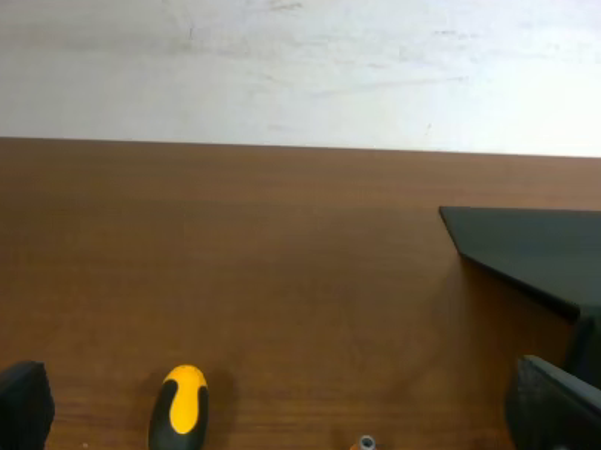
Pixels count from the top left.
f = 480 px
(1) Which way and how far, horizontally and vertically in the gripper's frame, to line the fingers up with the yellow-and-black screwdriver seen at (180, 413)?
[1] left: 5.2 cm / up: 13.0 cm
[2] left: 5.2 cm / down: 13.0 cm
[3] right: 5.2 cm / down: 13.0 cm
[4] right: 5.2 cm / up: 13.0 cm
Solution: [2] left: 5.2 cm / down: 13.0 cm
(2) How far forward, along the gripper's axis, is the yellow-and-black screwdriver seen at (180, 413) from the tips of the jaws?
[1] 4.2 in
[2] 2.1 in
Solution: [1] 4.2 in
